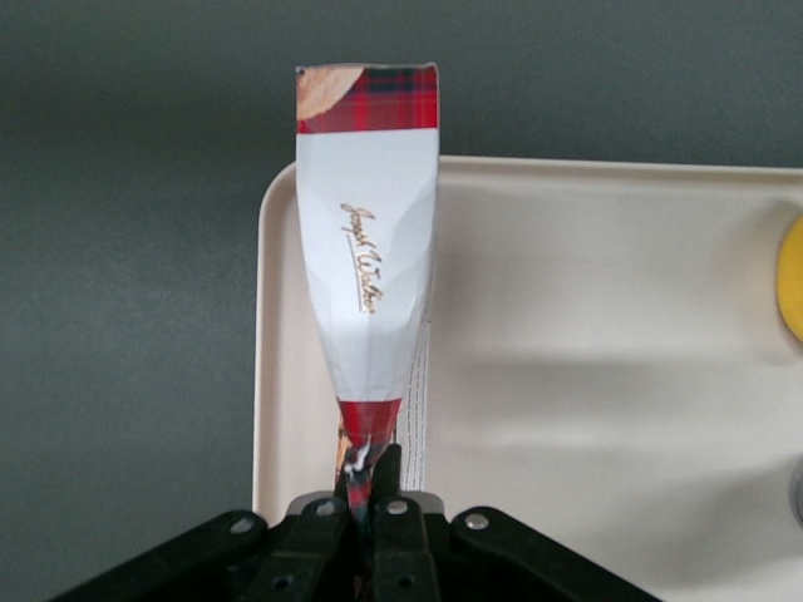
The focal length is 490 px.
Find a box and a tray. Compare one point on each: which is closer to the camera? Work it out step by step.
Box: at (369, 238), depth ≈ 11.9 cm
Tray: at (604, 376), depth ≈ 25.1 cm
Compare the depths: 11.9 < 25.1
Closer to the camera: box
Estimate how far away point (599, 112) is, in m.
0.258
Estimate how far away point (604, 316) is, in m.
0.252
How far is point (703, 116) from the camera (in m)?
0.260
